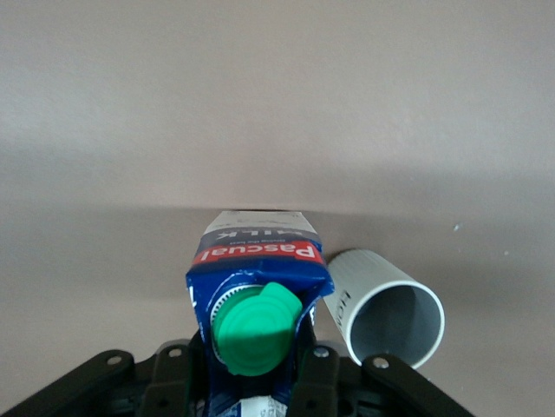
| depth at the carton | 13 cm. |
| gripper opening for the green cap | 3 cm. |
